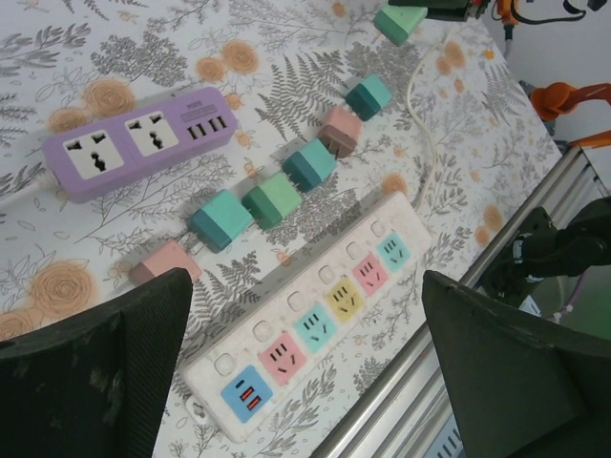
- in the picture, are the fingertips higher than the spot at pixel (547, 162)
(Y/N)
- N.
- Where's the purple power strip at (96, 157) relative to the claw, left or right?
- Left.
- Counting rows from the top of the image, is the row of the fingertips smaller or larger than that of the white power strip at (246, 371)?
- Smaller.
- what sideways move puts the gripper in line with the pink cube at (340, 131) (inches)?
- Right 1.5 in.
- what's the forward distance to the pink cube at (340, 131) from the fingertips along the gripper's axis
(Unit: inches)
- About 10.7 in.
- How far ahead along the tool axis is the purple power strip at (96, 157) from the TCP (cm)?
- About 15.2 cm.
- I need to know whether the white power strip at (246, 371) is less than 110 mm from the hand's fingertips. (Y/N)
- N.
